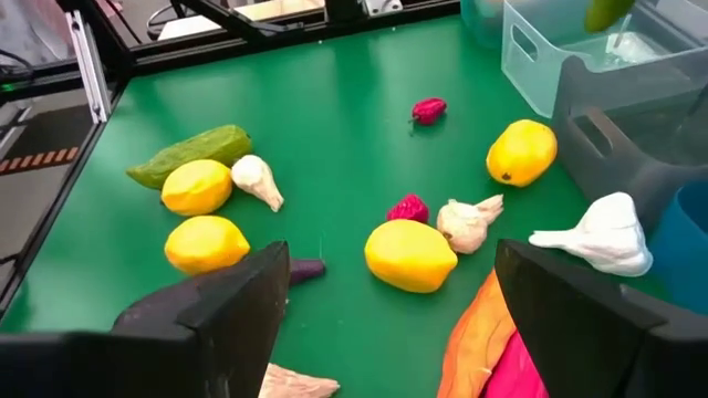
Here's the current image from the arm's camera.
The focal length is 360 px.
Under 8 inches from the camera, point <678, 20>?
No
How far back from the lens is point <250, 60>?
Close to 567 millimeters.
